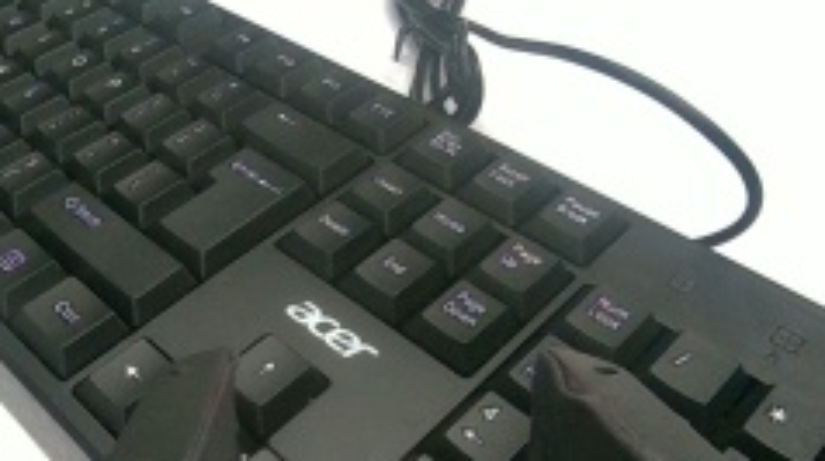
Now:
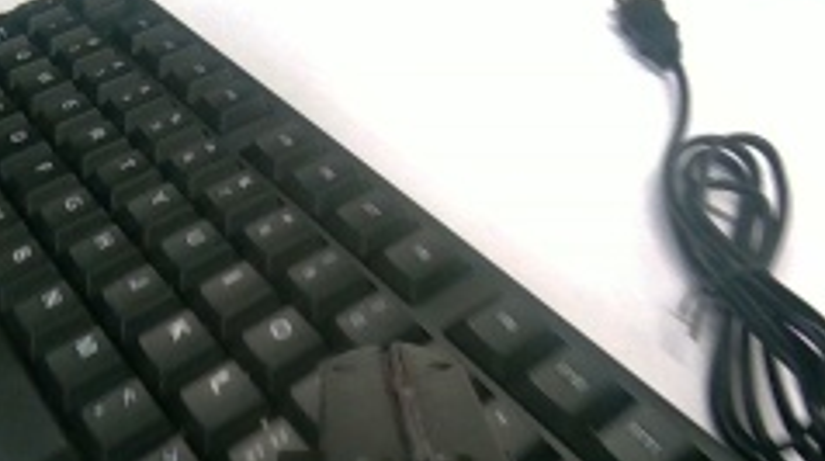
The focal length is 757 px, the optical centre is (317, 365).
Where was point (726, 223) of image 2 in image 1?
[436, 3]
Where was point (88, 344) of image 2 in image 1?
out of view
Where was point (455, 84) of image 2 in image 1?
out of view
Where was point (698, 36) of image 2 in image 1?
out of view
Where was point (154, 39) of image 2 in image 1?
out of view
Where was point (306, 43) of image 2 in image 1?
out of view
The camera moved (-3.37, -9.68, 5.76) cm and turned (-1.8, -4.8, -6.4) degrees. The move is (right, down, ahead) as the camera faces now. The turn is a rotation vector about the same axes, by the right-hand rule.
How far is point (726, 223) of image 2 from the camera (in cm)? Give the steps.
In image 1: (436, 3)
Lens distortion: small
Corrected for the turn = (436, 3) rotated by (1.8, 4.8, 6.4) degrees = (547, -14)
Disparity in y = -14 − 223 = -237 px
Pixels from centre = -14 − 365 = -379 px
Depth = (focal length × move down − pixels from centre × move ahead) / disparity = (757 × (-9.68) − (-379) × 5.76) / (-237) = (-7327.76 − (-2183.04)) / (-237) = -5144.72 / (-237) = 21.7 cm
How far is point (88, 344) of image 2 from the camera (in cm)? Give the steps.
In image 1: out of view, so can't triangulate
Depth by eye ≈ 17.1 cm
